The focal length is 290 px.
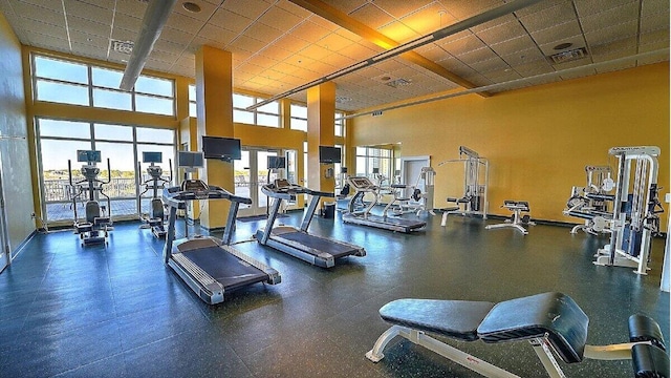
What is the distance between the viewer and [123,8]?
4613mm

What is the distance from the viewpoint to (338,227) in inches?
291

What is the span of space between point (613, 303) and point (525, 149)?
6.02 metres

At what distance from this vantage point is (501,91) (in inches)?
335

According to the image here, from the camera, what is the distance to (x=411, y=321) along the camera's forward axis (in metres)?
2.00

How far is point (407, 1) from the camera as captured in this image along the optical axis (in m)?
4.30

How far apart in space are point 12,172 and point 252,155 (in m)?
5.02

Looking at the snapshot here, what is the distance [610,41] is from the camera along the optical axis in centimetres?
546

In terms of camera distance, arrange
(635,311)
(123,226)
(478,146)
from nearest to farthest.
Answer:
(635,311), (123,226), (478,146)

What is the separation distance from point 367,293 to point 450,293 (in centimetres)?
95

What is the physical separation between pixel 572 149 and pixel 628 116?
1196mm

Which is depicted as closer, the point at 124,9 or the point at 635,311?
the point at 635,311

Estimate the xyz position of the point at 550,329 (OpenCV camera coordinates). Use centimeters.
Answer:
(105, 68, 142)

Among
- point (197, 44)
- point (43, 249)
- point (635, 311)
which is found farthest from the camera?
point (197, 44)

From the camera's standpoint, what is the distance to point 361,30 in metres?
4.94

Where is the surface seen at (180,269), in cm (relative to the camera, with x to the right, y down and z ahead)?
(-198, 103, 373)

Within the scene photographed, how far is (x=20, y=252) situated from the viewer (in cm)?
482

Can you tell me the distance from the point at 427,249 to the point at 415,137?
6162 millimetres

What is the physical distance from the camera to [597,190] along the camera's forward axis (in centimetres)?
647

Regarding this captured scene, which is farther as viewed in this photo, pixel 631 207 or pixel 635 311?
pixel 631 207

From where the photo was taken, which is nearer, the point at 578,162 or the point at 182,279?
the point at 182,279

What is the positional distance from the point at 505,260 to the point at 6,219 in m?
7.63

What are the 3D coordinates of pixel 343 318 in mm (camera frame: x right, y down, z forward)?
(75, 1235, 2783)
